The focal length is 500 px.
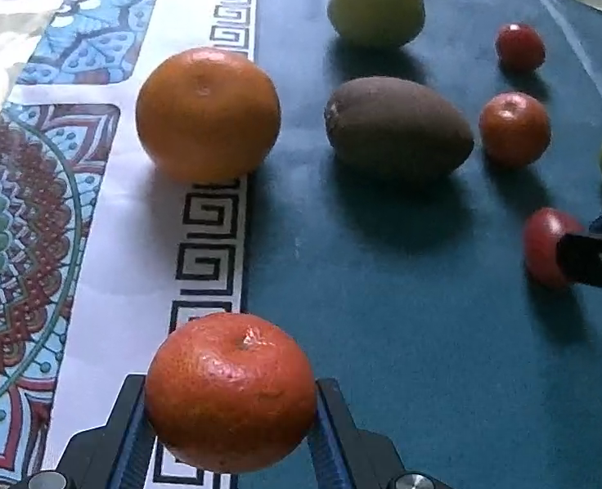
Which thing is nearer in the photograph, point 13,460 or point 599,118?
point 13,460

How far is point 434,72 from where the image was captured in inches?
10.63

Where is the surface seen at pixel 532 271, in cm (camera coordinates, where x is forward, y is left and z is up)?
(19.5, -9.8, -1.1)

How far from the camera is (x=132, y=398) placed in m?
0.099

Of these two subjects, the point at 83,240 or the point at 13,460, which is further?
the point at 83,240

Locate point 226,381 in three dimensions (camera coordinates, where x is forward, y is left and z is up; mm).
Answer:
(95, 14, -27)

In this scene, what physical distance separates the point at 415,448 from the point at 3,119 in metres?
0.235

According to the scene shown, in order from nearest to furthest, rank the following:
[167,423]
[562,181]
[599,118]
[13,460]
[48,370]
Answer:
[167,423], [13,460], [48,370], [562,181], [599,118]

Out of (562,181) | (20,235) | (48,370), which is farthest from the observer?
(562,181)

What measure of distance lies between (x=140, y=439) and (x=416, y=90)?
176 millimetres

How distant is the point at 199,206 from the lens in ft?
0.664

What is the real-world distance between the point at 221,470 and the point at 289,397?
0.023 metres

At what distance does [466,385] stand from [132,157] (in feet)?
0.551

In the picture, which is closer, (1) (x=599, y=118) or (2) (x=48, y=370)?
(2) (x=48, y=370)

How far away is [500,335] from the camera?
0.185 m

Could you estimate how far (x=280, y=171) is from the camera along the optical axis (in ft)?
0.711

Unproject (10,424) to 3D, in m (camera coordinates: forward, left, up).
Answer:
(0.143, 0.098, -0.062)

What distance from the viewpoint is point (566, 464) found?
15.9 cm

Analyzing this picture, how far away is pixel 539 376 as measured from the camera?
0.178 meters

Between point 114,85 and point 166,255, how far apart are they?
0.108 meters

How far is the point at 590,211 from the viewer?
22.8 cm

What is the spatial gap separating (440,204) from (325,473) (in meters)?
0.150

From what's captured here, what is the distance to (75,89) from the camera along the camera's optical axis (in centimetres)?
23.3
